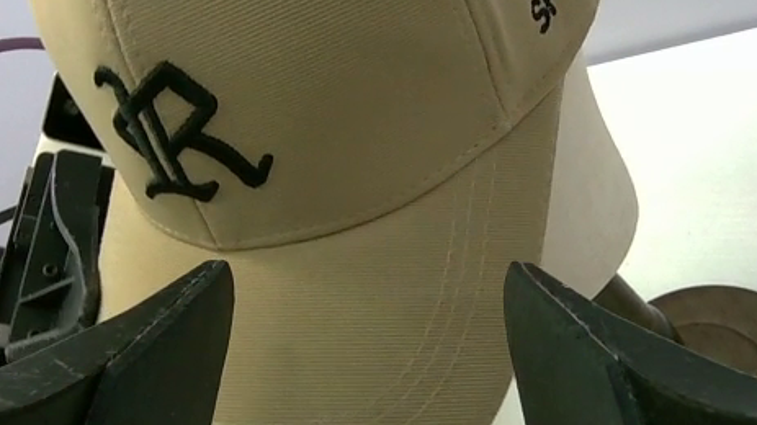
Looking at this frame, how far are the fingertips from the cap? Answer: 2.3 inches
